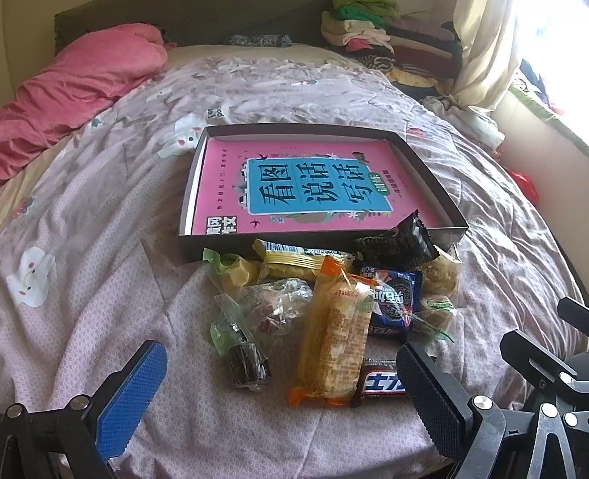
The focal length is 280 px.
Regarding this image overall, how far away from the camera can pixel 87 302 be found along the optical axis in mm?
185

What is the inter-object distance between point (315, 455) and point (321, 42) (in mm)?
2187

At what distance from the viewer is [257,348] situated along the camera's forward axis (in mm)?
174

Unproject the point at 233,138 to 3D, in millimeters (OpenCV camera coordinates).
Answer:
(-89, -152, 386)

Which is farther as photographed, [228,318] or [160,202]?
[160,202]

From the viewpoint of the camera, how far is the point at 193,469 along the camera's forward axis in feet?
0.42

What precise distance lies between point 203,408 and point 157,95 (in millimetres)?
701

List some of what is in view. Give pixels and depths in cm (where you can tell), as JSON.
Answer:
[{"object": "shallow dark box", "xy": [453, 215], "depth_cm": 29.0}, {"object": "brown chocolate bar", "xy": [381, 383], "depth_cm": 17.3}, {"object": "pink duvet", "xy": [22, 110]}, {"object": "orange wafer pack", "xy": [335, 338], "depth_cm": 16.9}, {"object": "black pack", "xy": [401, 240], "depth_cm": 22.0}, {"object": "pink book", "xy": [290, 191], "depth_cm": 31.9}]

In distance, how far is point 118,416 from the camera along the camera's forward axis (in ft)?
0.19

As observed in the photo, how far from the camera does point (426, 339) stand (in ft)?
0.70

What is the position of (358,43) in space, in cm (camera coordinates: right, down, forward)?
(40.0, -121.9, 135.7)

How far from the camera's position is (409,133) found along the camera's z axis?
516 mm

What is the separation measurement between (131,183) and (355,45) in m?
1.66

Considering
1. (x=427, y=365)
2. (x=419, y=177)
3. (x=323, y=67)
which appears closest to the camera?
(x=427, y=365)

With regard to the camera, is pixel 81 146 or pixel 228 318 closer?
pixel 228 318

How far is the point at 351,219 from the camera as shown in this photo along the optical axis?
0.29 meters

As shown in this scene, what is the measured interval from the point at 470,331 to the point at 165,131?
504 millimetres

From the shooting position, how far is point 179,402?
0.15m
